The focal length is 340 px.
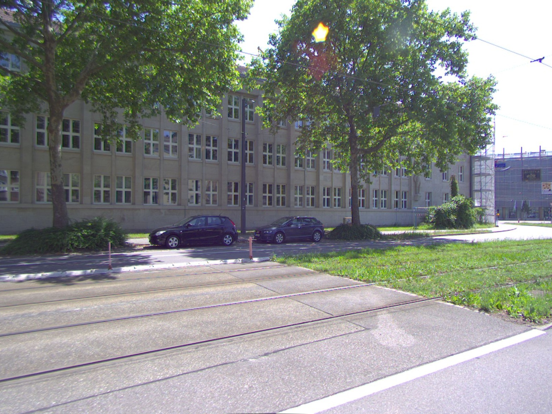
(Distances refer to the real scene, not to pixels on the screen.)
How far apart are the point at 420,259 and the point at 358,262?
6.33 feet

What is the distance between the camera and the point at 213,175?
27467 mm

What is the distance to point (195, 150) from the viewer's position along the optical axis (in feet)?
89.5

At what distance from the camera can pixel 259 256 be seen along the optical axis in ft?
35.4

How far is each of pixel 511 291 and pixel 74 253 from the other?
13.9m

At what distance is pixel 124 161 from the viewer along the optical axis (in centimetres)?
2401

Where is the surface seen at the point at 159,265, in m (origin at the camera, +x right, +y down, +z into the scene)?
(-3.16, 1.53, 9.15)

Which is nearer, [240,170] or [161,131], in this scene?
[161,131]

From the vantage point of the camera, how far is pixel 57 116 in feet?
45.1

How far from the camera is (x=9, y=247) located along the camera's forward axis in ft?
41.7

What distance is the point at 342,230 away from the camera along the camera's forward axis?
21.4 metres

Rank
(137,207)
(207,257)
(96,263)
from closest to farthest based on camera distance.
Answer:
(96,263) < (207,257) < (137,207)

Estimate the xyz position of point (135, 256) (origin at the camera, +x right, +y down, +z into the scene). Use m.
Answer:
(-4.83, 1.65, 11.54)

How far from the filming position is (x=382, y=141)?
90.6ft

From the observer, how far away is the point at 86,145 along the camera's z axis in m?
22.5

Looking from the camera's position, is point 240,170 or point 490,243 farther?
point 240,170

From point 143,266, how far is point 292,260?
418 cm

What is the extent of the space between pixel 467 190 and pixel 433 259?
103 ft

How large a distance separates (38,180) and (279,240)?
643 inches

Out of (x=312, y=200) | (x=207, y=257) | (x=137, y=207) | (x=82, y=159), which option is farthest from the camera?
(x=312, y=200)

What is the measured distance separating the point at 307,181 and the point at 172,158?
42.1ft

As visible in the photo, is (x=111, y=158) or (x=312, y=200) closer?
(x=111, y=158)

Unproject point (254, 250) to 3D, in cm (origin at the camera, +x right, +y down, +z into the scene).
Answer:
(-87, 168, 1348)
